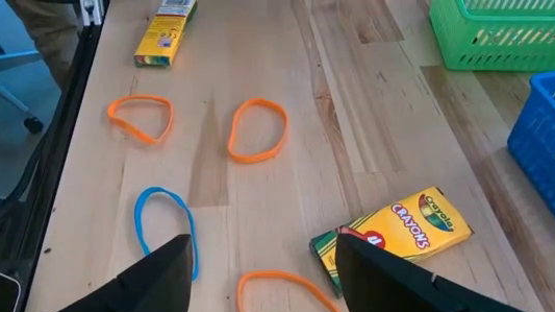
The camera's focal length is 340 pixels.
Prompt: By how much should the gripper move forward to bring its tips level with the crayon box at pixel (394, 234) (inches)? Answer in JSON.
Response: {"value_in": 3.6}

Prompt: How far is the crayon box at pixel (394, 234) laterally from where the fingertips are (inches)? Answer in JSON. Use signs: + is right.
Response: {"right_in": 3.4}

